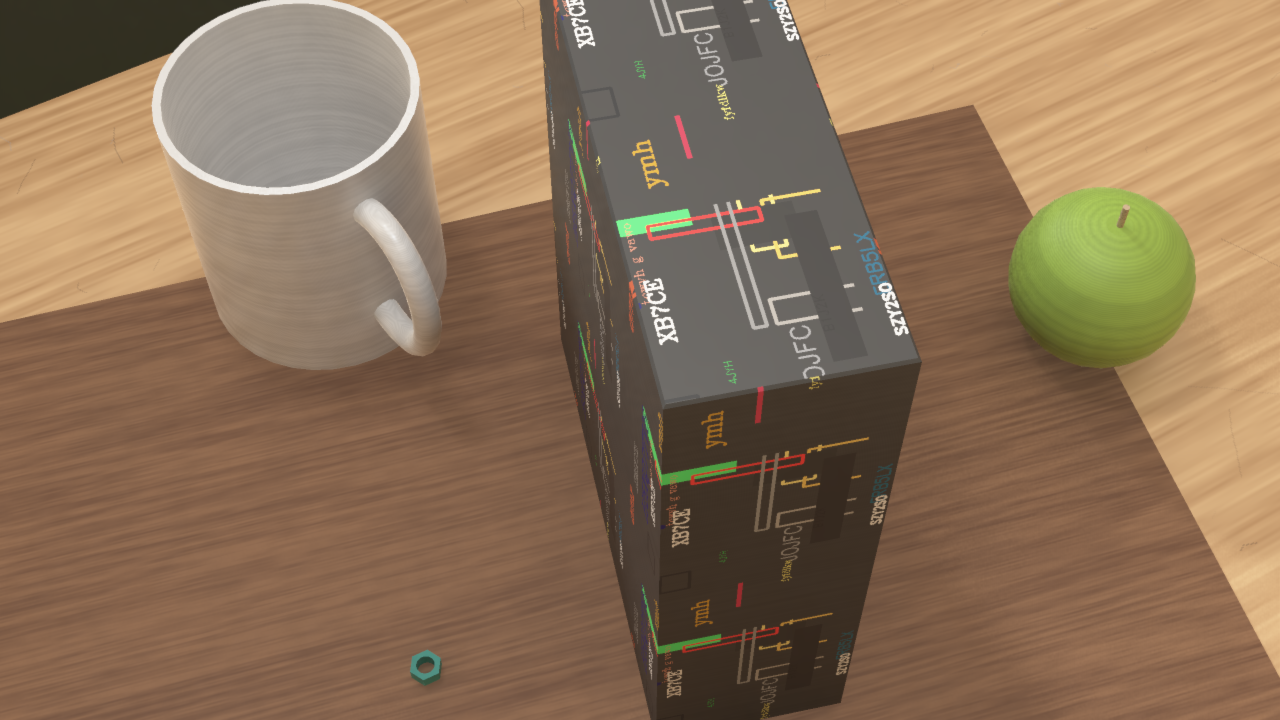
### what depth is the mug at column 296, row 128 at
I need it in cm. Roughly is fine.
approximately 68 cm

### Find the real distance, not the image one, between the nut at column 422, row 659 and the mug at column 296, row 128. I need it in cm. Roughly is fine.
approximately 22 cm

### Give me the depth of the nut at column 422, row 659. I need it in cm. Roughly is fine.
approximately 59 cm

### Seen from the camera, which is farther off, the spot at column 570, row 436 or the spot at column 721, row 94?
the spot at column 570, row 436

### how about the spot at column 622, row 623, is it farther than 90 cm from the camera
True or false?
false

